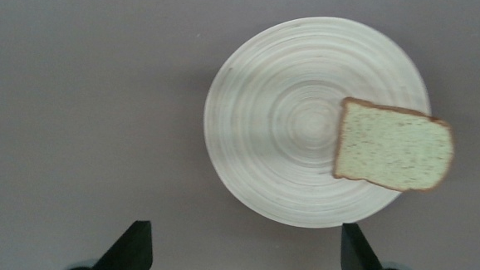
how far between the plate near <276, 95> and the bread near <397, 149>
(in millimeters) 174 millimeters
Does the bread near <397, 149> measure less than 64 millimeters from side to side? no
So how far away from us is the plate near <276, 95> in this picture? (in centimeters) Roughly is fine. 44 centimeters
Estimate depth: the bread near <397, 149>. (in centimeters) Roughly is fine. 42 centimeters
